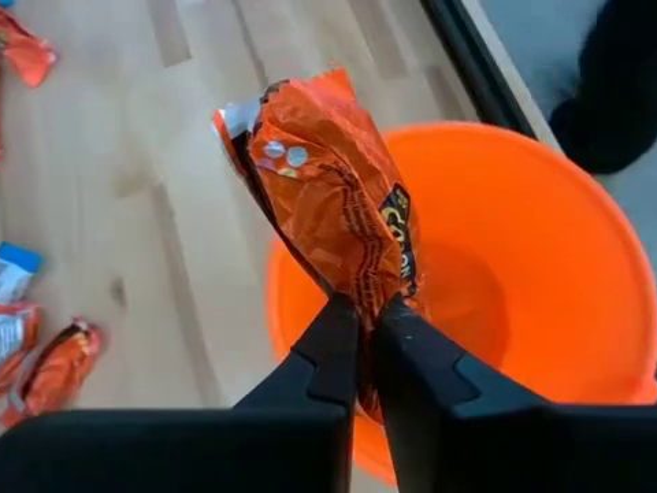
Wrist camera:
Q: How long would a straight line from the orange basket at pixel <539, 286> to pixel <242, 85> be, in centimetres?
A: 25.1
Q: which is deeper pixel <507, 274> or pixel <62, 217>
A: pixel <62, 217>
Q: What's the camera's distance to the orange basket at pixel <539, 286>, in centimetres?
A: 22.6
Q: Is pixel <366, 138> nearer to the camera than pixel <14, 404>, or the other way round?
A: pixel <366, 138>
Q: Please identify which of pixel <331, 136> and pixel <326, 356> is nearest the camera.
A: pixel <326, 356>
Q: Estimate the real-world distance between pixel <331, 136> and pixel <326, 356>. [centimetres]
A: 5.0
